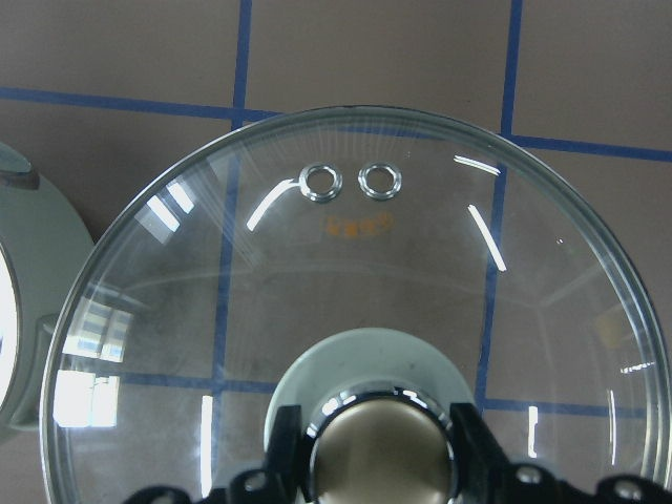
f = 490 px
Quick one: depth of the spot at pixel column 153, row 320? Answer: 21.3 cm
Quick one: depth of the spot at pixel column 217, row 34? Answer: 41.7 cm
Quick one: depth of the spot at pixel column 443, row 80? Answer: 42.6 cm
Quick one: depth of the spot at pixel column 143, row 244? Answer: 19.7 cm
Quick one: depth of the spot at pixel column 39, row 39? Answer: 41.2 cm
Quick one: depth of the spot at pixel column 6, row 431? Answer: 31.1 cm
